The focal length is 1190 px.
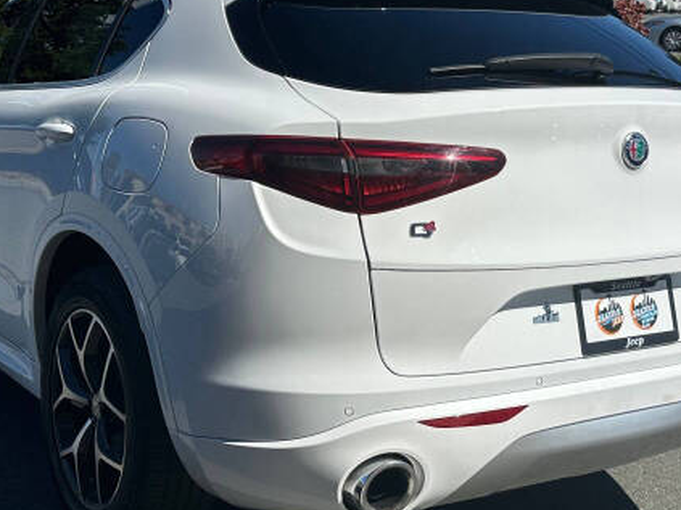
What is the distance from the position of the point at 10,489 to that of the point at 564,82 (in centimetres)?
222

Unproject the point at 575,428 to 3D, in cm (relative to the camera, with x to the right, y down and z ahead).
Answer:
(60, 44, 305)

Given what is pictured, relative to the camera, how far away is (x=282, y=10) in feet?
10.5

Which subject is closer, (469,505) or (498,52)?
(498,52)

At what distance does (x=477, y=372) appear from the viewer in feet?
9.63

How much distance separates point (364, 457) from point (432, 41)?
1127mm

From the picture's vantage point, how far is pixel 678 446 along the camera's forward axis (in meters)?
3.31

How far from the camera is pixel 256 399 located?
2.83 metres

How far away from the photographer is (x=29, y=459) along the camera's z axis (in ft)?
13.8

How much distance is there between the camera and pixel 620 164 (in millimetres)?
3140

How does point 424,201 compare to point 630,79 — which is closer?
point 424,201

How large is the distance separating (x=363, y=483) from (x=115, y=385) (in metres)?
0.86

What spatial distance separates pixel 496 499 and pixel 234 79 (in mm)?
1774

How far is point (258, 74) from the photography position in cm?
306

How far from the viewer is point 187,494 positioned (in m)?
3.27

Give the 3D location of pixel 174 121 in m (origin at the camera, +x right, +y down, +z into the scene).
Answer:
(-0.43, -0.35, 3.09)

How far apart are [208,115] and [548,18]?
1.15 m

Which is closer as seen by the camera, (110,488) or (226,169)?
(226,169)

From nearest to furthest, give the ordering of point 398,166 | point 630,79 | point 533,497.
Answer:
point 398,166, point 630,79, point 533,497

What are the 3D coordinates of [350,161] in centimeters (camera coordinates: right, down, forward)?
(2, -22, 281)

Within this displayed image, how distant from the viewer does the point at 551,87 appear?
10.4 feet

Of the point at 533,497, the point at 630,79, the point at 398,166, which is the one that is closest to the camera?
the point at 398,166

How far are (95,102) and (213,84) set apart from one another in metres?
0.51
